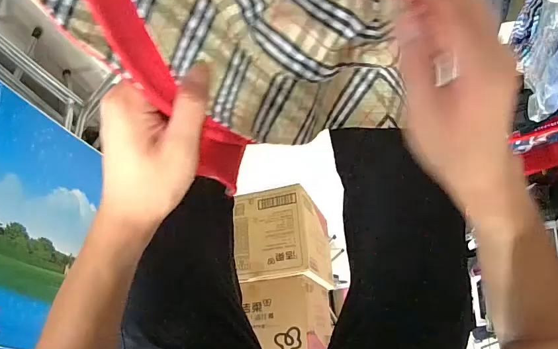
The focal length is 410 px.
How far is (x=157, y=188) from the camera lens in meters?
0.242

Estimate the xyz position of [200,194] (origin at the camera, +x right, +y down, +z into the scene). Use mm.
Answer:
(-85, 22, 440)

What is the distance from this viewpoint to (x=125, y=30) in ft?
0.643

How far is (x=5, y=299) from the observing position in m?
0.487

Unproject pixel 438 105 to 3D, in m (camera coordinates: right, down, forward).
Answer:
(0.087, -0.035, 0.208)

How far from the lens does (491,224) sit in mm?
256

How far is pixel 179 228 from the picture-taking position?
1.432 ft

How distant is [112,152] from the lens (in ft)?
0.789

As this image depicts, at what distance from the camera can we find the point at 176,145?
0.237 meters

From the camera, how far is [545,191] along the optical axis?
3.594 feet

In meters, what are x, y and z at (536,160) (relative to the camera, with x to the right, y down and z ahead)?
(0.745, -0.014, 1.008)

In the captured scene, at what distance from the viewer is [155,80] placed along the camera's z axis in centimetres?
22.6
